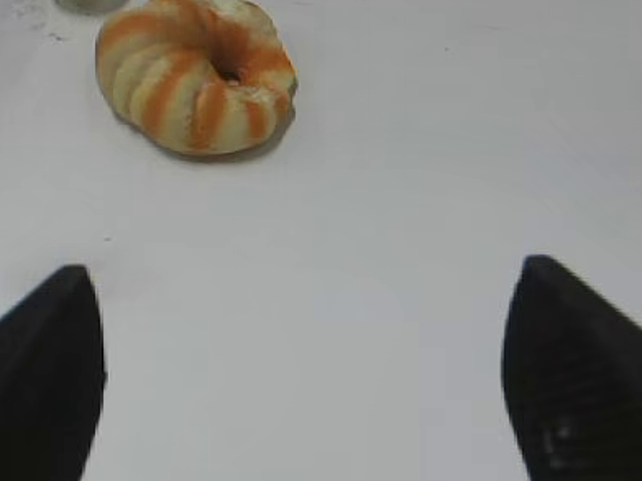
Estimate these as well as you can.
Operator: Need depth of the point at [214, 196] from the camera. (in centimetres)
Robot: approx. 41.9 centimetres
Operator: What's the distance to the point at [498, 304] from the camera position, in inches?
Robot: approx. 15.1 inches
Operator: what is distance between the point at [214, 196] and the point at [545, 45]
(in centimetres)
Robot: approx. 21.9 centimetres
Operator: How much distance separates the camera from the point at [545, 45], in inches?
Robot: approx. 18.7 inches
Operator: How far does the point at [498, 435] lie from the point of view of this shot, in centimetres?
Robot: approx. 35.1 centimetres
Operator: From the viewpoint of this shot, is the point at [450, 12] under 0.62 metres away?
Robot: yep
